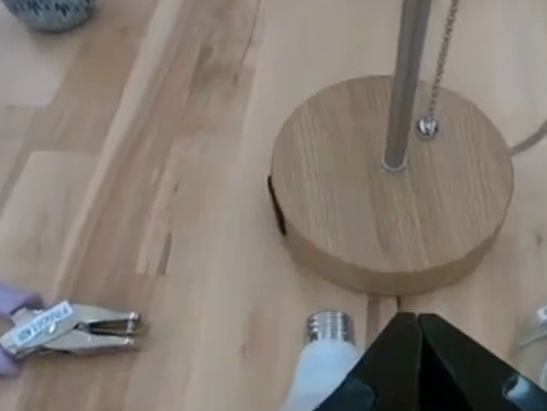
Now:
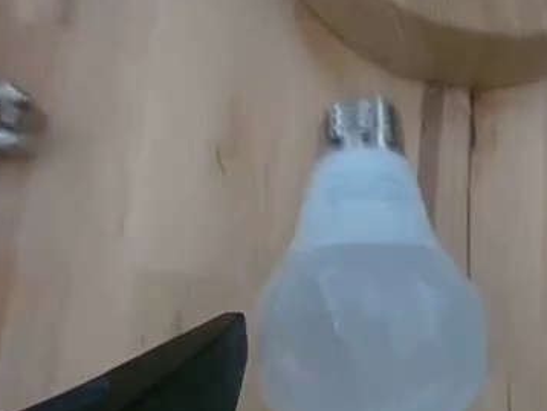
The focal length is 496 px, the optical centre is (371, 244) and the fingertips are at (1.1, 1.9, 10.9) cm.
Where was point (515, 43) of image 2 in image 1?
[412, 276]
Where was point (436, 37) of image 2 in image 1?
[367, 275]
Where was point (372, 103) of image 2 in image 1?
[331, 313]
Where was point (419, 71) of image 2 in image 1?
[363, 289]
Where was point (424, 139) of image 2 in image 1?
[369, 328]
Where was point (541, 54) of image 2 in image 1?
[431, 279]
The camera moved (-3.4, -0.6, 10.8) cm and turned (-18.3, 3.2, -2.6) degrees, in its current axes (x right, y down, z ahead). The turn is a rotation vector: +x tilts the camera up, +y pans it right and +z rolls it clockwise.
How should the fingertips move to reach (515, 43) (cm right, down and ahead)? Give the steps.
Same point in image 1: (412, 276)
Lens distortion: small
With the camera's turn undone = (412, 276) rotated by (18.3, -3.2, 2.6) degrees = (387, 116)
Disparity in x = 387 − 515 = -128 px
Pixels from centre = 387 − 371 = 16 px
Depth = (focal length × move right − pixels from centre × move ahead) / disparity = (496 × (-3.4) − 16 × 10.8) / (-128) = (-1686.4 − 172.8) / (-128) = -1859.2 / (-128) = 14.5 cm
Right of the camera = (x − centre x) × depth / focal length = (515 − 371) × 14.5 / 496 = 4.2 cm
Down from the camera = (y − centre y) × depth / focal length = (43 − 244) × 14.5 / 496 = -5.9 cm
From the fingertips = (right, down, depth) − fingertips = (4.2, -5.9, 14.5) − (1.1, 1.9, 10.9) = (3.1, -7.8, 3.6) cm
Is that point where the fingertips would close? no
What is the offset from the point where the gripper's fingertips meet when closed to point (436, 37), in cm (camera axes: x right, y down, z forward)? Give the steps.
Same point in image 1: (367, 275)
Lens distortion: small
With the camera's turn undone = (367, 275) rotated by (18.3, -3.2, 2.6) degrees = (341, 113)
Disparity in x = 341 − 436 = -95 px
Pixels from centre = 341 − 371 = -30 px
Depth = (focal length × move right − pixels from centre × move ahead) / disparity = (496 × (-3.4) − (-30) × 10.8) / (-95) = (-1686.4 − (-324)) / (-95) = -1362.4 / (-95) = 14.3 cm
Right of the camera = (x − centre x) × depth / focal length = (436 − 371) × 14.3 / 496 = 1.9 cm
Down from the camera = (y − centre y) × depth / focal length = (37 − 244) × 14.3 / 496 = -6.0 cm
From the fingertips = (right, down, depth) − fingertips = (1.9, -6.0, 14.3) − (1.1, 1.9, 10.9) = (0.8, -7.9, 3.4) cm
Is that point where the fingertips would close? no
